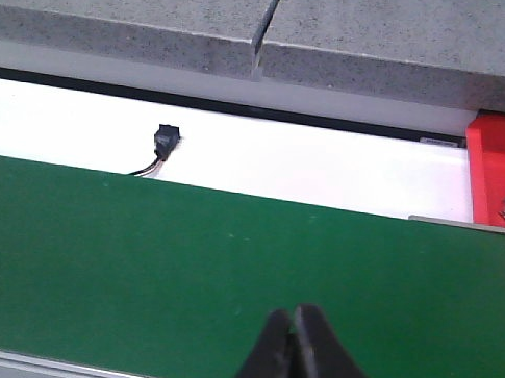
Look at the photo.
<question>What lateral offset separates the green conveyor belt from the gripper's fingertips? Reply in plain English.</question>
<answer>Compared with the fingertips, the green conveyor belt sits off to the side by 10.6 cm to the left.</answer>
<question>What's the approach distance from the fingertips to the green conveyor belt? Reply in plain English.</question>
<answer>To be level with the green conveyor belt, the gripper must still advance 19.5 cm.</answer>
